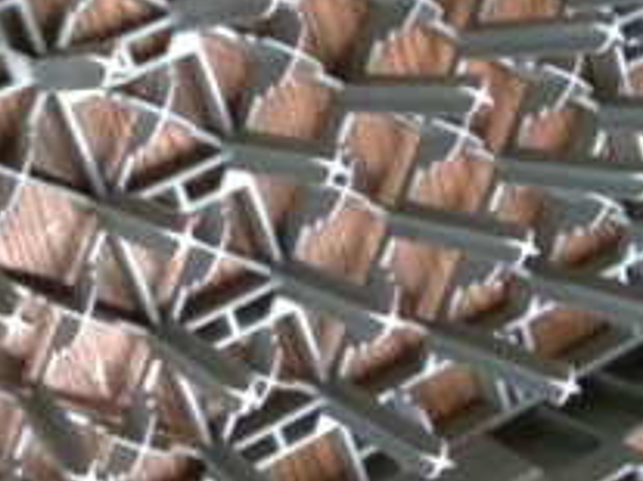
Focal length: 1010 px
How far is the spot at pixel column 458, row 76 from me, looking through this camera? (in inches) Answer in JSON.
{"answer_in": 14.6}
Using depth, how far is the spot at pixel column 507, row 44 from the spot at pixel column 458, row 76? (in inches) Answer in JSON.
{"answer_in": 1.6}
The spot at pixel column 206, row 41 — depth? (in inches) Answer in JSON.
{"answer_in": 14.2}
